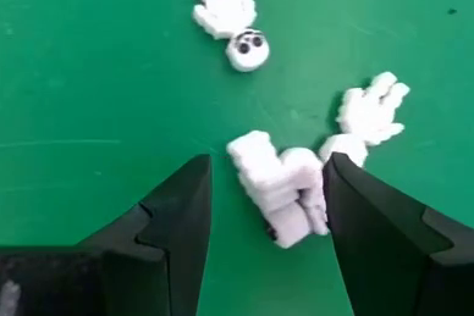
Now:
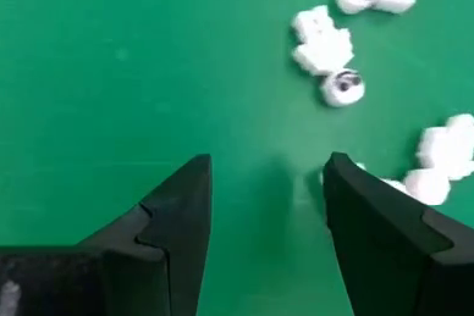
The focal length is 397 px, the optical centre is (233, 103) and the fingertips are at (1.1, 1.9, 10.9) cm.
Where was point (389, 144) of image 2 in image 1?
[308, 109]
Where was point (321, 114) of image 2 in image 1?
[230, 79]
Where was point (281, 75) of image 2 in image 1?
[188, 39]
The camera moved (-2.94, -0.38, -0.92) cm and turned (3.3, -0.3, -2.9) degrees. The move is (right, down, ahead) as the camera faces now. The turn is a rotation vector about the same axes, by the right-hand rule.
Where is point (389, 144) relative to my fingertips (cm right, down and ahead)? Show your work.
Same point in image 1: (308, 109)
Lens distortion: small
With the camera's turn undone = (308, 109) rotated by (-3.3, 0.3, 2.9) degrees = (309, 136)
Shift in x = 309 − 389 = -80 px
Pixels from centre = 309 − 233 = 76 px
Depth = (focal length × move right − pixels from centre × move ahead) / shift = (397 × (-2.94) − 76 × (-0.92)) / (-80) = (-1167.18 − (-69.92)) / (-80) = -1097.26 / (-80) = 13.7 cm
Right of the camera = (x − centre x) × depth / focal length = (389 − 233) × 13.7 / 397 = 5.4 cm
Down from the camera = (y − centre y) × depth / focal length = (144 − 103) × 13.7 / 397 = 1.4 cm
From the fingertips = (right, down, depth) − fingertips = (5.4, 1.4, 13.7) − (1.1, 1.9, 10.9) = (4.3, -0.5, 2.8) cm
Is that point where the fingertips would close? no
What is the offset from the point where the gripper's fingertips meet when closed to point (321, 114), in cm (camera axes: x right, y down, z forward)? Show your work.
Same point in image 1: (230, 79)
Lens distortion: small
With the camera's turn undone = (230, 79) rotated by (-3.3, 0.3, 2.9) degrees = (233, 102)
Shift in x = 233 − 321 = -88 px
Pixels from centre = 233 − 233 = 0 px
Depth = (focal length × move right − pixels from centre × move ahead) / shift = (397 × (-2.94) − 0 × (-0.92)) / (-88) = (-1167.18 − 0) / (-88) = -1167.18 / (-88) = 13.3 cm
Right of the camera = (x − centre x) × depth / focal length = (321 − 233) × 13.3 / 397 = 2.9 cm
Down from the camera = (y − centre y) × depth / focal length = (114 − 103) × 13.3 / 397 = 0.4 cm
From the fingertips = (right, down, depth) − fingertips = (2.9, 0.4, 13.3) − (1.1, 1.9, 10.9) = (1.8, -1.5, 2.4) cm
Is that point where the fingertips would close? no
